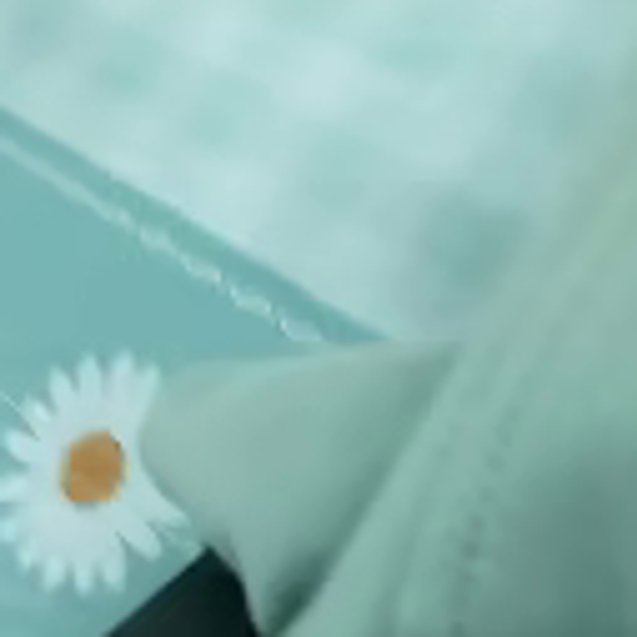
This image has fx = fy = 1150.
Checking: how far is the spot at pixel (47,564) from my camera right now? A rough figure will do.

Approx. 56 centimetres.

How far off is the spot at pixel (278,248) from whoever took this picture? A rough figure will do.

Approx. 56 centimetres.

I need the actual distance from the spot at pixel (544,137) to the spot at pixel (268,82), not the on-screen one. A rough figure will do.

Approx. 15 centimetres.

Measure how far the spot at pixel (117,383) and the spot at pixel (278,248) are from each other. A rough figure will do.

Approx. 11 centimetres.

